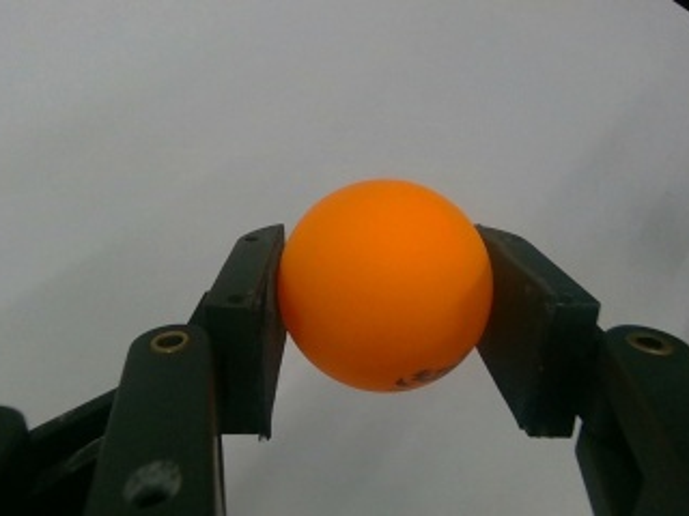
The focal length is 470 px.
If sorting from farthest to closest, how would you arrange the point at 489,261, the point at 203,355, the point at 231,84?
the point at 231,84, the point at 489,261, the point at 203,355

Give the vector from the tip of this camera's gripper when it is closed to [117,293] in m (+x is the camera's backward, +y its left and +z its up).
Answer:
(-0.056, 0.089, -0.011)

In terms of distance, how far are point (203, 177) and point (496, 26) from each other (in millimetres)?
205

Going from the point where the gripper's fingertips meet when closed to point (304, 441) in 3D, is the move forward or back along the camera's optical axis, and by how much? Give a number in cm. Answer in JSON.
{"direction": "forward", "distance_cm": 5.2}

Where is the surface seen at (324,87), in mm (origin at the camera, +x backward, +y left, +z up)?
(-232, 10, 85)

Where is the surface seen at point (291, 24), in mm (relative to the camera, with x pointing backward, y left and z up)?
(-244, 28, 123)

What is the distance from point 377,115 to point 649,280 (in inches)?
6.21

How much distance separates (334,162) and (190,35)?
0.316ft

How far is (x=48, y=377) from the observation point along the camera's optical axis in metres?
0.151

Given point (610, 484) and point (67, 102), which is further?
point (67, 102)

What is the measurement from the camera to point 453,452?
0.176 metres

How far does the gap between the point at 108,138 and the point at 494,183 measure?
179 millimetres

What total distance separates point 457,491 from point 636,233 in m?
0.165

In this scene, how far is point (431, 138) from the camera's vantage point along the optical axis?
0.776ft

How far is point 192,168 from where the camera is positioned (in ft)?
0.642

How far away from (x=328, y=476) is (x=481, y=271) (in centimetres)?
10.8

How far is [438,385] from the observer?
7.29 inches

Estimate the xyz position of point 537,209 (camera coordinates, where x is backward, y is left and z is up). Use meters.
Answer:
(-0.236, -0.096, 0.024)

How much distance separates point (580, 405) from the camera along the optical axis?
0.079 m

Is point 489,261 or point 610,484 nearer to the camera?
point 610,484

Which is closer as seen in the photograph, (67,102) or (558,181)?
(67,102)

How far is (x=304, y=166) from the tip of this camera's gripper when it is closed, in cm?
11.0

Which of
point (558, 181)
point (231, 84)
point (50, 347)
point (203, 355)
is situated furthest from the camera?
point (558, 181)

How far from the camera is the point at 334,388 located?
174mm

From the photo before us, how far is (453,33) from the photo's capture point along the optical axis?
27.3 centimetres

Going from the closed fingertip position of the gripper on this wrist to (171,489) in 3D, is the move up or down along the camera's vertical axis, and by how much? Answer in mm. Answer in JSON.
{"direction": "down", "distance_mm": 22}

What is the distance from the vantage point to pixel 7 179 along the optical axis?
174mm
